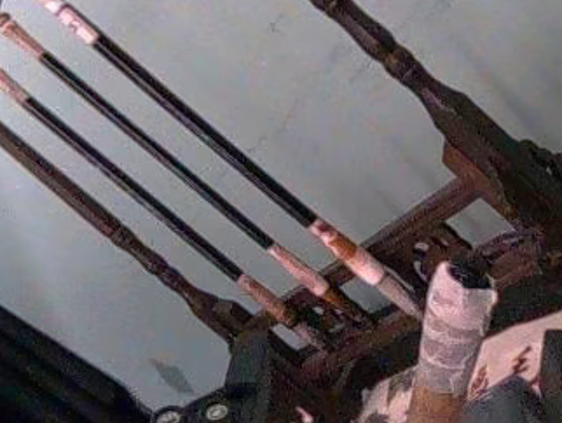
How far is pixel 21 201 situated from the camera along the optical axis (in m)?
0.785

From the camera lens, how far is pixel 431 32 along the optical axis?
1.256 feet

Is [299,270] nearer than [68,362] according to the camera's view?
Yes

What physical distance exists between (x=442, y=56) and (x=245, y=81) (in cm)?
15.3

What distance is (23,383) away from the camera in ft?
3.322

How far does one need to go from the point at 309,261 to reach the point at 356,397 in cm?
12.8

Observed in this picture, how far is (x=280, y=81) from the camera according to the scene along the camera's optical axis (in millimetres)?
471

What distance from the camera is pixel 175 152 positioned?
570 millimetres

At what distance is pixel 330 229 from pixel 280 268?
0.271 meters

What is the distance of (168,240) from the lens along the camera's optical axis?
0.676m

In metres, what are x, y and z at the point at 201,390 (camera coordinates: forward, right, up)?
(0.926, -0.097, -0.225)

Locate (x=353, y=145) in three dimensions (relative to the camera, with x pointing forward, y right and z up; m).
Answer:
(0.482, 0.052, 0.047)

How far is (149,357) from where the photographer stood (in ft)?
3.040

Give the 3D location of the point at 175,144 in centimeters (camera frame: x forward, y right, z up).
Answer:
(56.3, -8.3, 5.5)

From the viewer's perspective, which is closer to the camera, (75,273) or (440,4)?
(440,4)

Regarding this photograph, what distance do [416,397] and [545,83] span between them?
0.851 ft

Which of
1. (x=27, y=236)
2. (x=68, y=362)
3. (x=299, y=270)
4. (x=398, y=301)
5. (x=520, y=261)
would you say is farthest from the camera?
(x=68, y=362)

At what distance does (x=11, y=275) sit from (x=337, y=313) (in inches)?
25.31

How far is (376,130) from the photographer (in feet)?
1.512

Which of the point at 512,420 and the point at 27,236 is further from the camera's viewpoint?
the point at 27,236

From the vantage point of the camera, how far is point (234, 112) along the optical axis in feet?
1.684

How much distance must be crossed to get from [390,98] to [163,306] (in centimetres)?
45.4

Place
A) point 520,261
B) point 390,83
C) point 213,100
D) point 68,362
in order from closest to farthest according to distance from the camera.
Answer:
point 520,261, point 390,83, point 213,100, point 68,362
